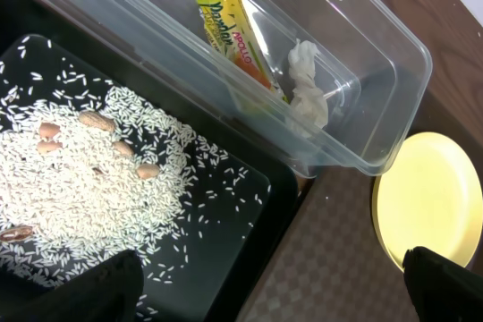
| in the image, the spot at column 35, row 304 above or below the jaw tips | Below |
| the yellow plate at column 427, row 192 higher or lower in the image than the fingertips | Higher |
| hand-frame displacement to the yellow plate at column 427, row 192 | Right 20.5 centimetres, down 13.1 centimetres, forward 25.3 centimetres |
